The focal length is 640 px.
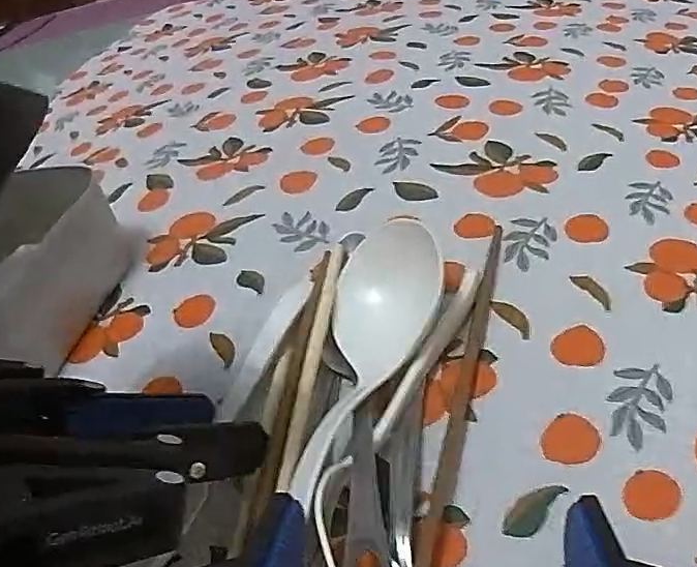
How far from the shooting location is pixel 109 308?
0.307 metres

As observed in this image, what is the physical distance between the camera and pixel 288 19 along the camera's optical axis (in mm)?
597

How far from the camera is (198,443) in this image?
17.7 cm

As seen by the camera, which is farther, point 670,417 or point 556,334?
point 556,334

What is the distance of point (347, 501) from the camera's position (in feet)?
0.646

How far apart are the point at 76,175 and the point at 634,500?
29.9cm

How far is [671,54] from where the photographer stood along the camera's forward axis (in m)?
0.413

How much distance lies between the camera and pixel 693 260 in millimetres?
252

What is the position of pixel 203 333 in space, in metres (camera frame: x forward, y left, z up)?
(0.278, 0.065, -0.021)

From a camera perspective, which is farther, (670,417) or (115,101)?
(115,101)

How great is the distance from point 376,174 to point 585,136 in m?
0.121

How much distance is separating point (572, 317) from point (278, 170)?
0.196 metres

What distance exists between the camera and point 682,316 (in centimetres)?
23.1

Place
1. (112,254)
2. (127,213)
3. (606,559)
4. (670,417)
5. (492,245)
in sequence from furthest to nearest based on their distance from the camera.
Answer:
1. (127,213)
2. (112,254)
3. (492,245)
4. (670,417)
5. (606,559)

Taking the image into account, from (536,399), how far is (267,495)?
100mm

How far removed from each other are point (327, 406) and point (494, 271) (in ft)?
0.308

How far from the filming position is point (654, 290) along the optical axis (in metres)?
0.243

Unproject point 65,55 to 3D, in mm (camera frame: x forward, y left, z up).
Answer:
(716, 362, 292)

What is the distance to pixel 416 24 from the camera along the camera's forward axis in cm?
51.7

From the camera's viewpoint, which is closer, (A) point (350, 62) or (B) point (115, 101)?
(A) point (350, 62)

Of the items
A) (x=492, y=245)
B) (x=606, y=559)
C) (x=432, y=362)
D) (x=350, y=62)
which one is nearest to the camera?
(x=606, y=559)

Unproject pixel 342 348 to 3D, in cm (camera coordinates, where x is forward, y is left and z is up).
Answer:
(23.9, 0.2, -2.4)

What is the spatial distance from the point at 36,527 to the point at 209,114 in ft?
1.267
